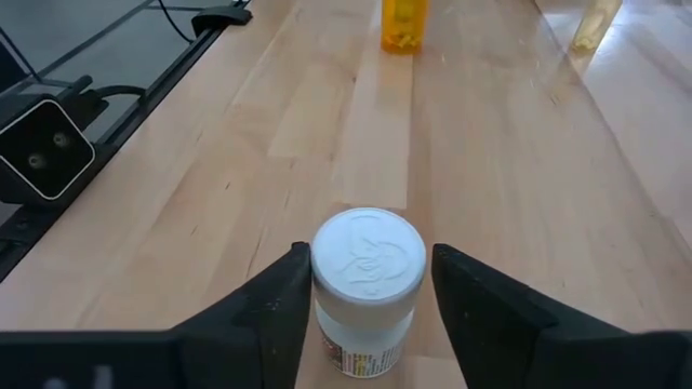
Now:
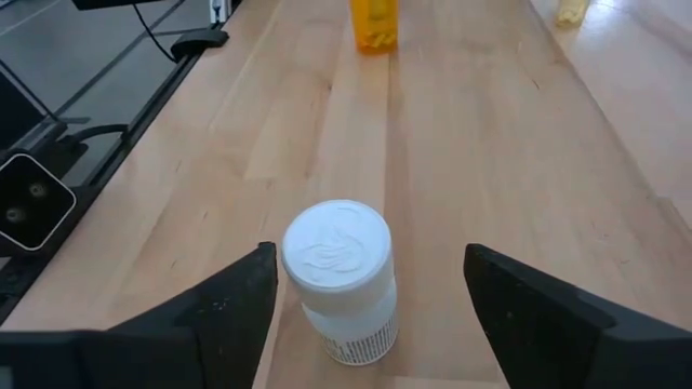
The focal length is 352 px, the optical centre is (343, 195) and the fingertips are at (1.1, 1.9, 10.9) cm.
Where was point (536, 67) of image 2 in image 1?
[553, 86]
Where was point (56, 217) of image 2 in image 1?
[75, 170]
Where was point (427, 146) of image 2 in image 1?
[449, 147]
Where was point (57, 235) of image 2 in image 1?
[75, 187]
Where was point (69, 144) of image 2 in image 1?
[92, 98]
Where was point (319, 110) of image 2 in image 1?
[343, 100]
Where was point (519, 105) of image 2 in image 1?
[536, 119]
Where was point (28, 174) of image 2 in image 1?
[53, 122]
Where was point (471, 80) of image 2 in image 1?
[491, 90]
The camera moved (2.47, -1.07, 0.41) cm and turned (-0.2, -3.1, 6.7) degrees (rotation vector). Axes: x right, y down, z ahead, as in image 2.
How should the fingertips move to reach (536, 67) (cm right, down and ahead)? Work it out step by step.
In image 1: (553, 86)
Lens distortion: small
Corrected for the turn = (553, 86) rotated by (0.2, 3.1, -6.7) degrees = (565, 55)
Shift in x = 565 − 536 = 29 px
Pixels from centre = 565 − 343 = 222 px
Depth = (focal length × move right − pixels from centre × move ahead) / shift = (352 × 2.47 − 222 × 0.41) / 29 = (869.44 − 91.02) / 29 = 778.42 / 29 = 26.8 cm
Right of the camera ≈ 14.9 cm
Down from the camera ≈ -9.9 cm
Offset = (right, down, depth) − fingertips = (14.9, -9.9, 26.8) − (1.1, 1.9, 10.9) = (13.8, -11.8, 15.9) cm
Between the fingers? no
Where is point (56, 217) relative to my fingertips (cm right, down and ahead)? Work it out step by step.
In image 1: (75, 170)
Lens distortion: small
Corrected for the turn = (75, 170) rotated by (0.2, 3.1, -6.7) degrees = (103, 199)
Shift in x = 103 − 56 = 47 px
Pixels from centre = 103 − 343 = -240 px
Depth = (focal length × move right − pixels from centre × move ahead) / shift = (352 × 2.47 − (-240) × 0.41) / 47 = (869.44 − (-98.4)) / 47 = 967.84 / 47 = 20.6 cm
Right of the camera ≈ -17.0 cm
Down from the camera ≈ 1.3 cm
Offset = (right, down, depth) − fingertips = (-17.0, 1.3, 20.6) − (1.1, 1.9, 10.9) = (-18.1, -0.6, 9.7) cm
Between the fingers? no
